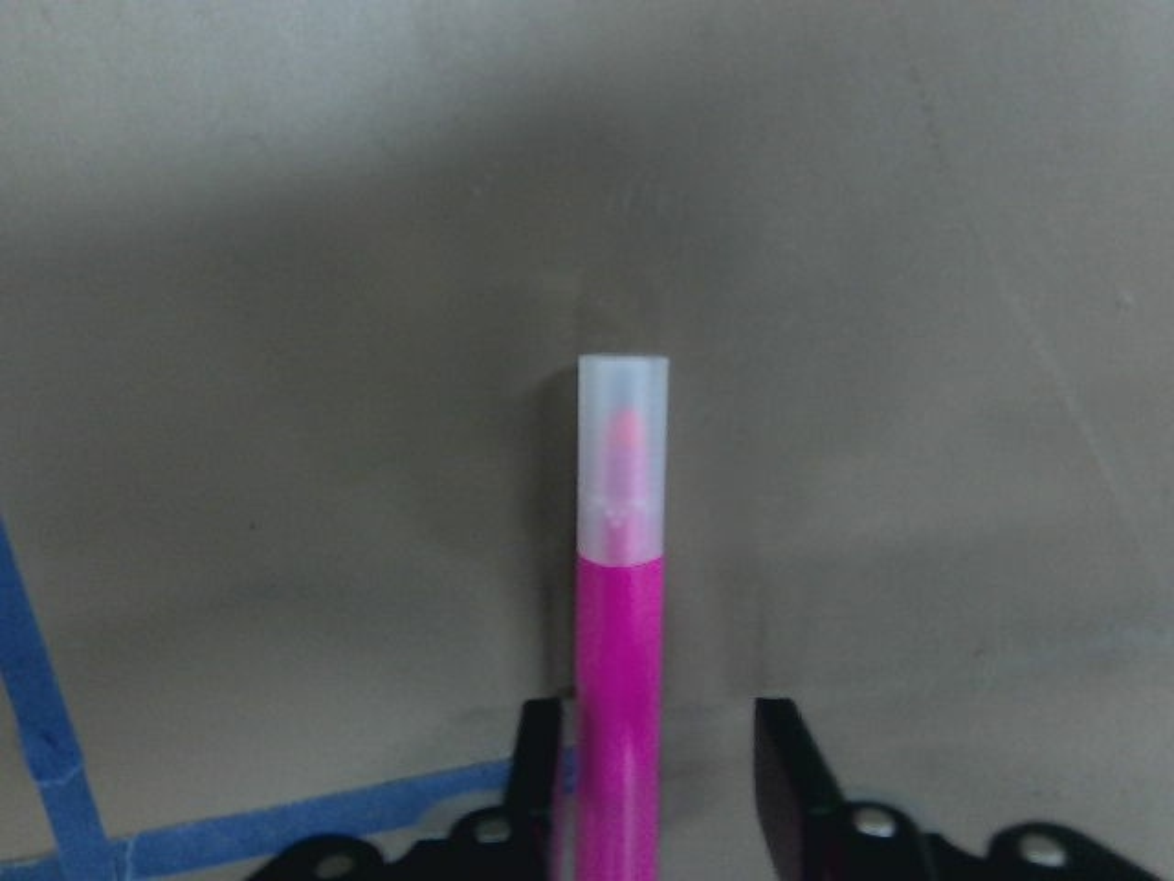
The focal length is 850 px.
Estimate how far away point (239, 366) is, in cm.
15.5
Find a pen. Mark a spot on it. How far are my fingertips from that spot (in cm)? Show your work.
Where the fingertips would meet: at (657, 749), depth ~ 16.0 cm
Pen: at (620, 386), depth ~ 14.6 cm
Forward = object depth - fingertip depth = 14.6 - 16.0 = -1.4 cm
Right of the fingertips ~ -0.7 cm
Down from the fingertips ~ -6.7 cm
Distance = sqrt(forward**2 + right**2 + down**2) = sqrt((-1.4)**2 + (-0.7)**2 + (-6.7)**2) = 6.9 cm
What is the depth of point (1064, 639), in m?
0.167
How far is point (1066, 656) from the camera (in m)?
0.168
